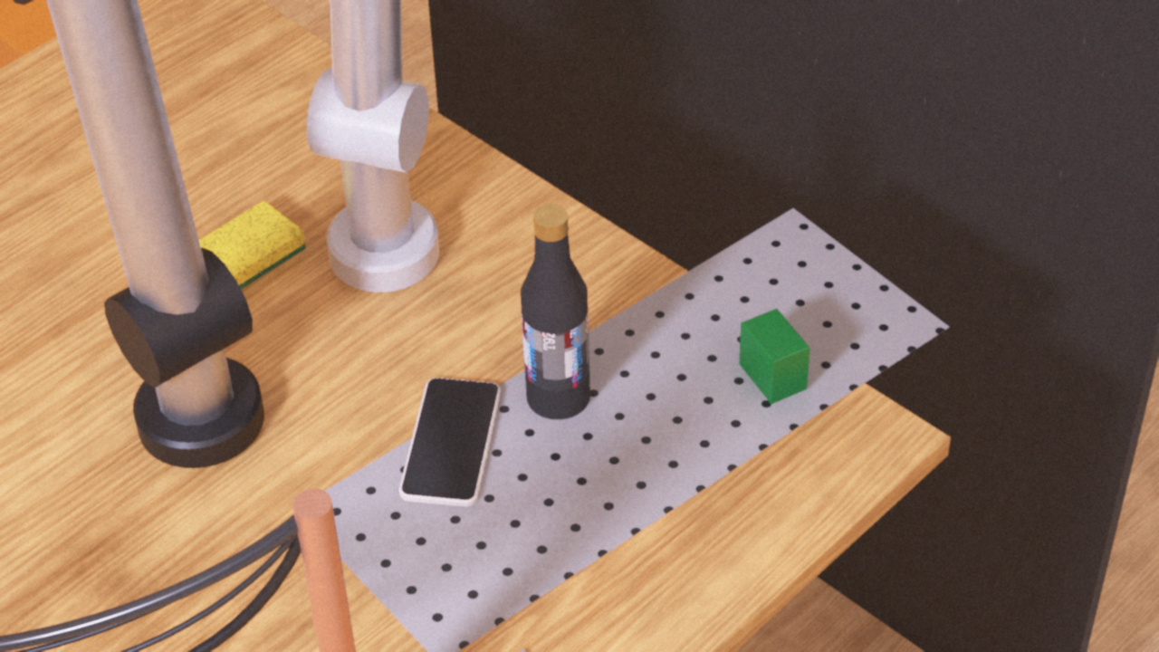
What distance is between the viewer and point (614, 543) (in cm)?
194.5

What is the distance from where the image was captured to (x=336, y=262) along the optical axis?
2164mm

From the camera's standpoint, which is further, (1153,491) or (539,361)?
(1153,491)

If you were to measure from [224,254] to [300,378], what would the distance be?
0.168 m

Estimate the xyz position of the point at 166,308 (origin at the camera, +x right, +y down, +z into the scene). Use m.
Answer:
(-0.355, -0.015, 1.902)

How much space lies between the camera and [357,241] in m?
2.157

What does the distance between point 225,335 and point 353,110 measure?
9.82 inches

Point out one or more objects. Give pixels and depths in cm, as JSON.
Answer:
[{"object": "sponge", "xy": [255, 243], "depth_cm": 218.4}, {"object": "phone", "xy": [450, 442], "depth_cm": 202.0}]

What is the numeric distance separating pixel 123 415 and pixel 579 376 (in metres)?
0.429

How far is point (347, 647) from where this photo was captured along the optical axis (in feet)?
5.454

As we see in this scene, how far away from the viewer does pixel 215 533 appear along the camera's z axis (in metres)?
1.963

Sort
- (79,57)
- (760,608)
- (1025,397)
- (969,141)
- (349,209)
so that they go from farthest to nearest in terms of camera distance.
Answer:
(1025,397)
(969,141)
(349,209)
(760,608)
(79,57)

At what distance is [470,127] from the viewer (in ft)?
9.963

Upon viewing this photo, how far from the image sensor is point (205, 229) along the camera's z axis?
2237mm

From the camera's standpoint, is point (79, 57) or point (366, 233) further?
point (366, 233)

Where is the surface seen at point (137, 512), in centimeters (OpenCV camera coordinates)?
(-39.6, 16.7, 198.2)

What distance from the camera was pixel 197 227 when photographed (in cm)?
223.9

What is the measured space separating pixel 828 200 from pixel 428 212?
569 millimetres
